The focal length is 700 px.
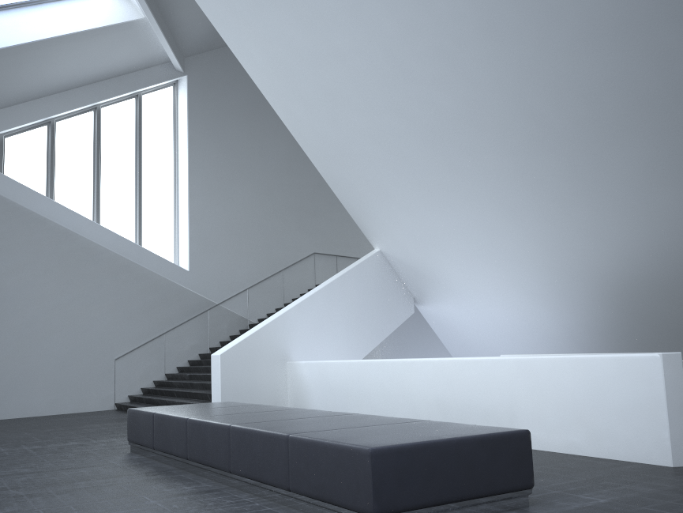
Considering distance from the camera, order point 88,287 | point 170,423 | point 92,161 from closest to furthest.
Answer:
point 170,423 < point 88,287 < point 92,161

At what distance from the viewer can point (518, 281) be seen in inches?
534

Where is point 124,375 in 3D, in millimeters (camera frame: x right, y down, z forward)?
(-5633, 3073, 18033)

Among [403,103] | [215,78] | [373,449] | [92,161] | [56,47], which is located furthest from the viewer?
[215,78]

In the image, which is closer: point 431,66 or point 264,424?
point 264,424

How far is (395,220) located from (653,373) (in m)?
8.56

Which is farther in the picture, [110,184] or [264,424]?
[110,184]

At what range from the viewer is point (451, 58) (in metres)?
9.44

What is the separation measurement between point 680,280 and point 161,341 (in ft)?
43.7

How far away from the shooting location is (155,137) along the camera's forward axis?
20.4 meters

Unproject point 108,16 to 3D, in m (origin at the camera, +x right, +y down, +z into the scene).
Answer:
(-5.69, -5.86, 17.03)

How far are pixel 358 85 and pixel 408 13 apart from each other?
2.42 m

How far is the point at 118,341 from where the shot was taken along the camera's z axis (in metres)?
18.0

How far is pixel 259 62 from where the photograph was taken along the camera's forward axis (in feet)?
43.4

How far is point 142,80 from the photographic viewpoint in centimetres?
1955

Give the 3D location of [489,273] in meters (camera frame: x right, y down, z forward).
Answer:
(2.99, 0.35, 14.15)

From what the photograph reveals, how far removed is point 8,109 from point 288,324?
8895 millimetres

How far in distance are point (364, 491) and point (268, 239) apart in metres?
18.1

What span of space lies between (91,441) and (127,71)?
11.8 m

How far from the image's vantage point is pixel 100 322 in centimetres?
1772

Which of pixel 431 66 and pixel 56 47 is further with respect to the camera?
pixel 56 47

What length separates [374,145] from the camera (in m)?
12.9

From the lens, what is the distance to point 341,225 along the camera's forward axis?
990 inches
